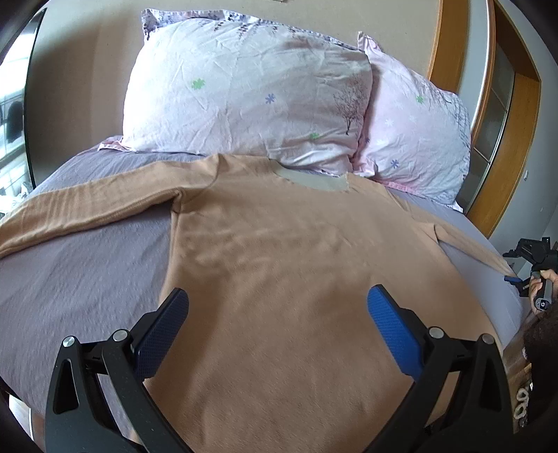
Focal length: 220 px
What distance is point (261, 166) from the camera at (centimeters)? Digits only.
38.1
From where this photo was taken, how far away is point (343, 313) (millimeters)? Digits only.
171
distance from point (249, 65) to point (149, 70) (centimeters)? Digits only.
20.4
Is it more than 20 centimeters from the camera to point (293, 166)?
yes
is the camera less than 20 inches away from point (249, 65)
yes
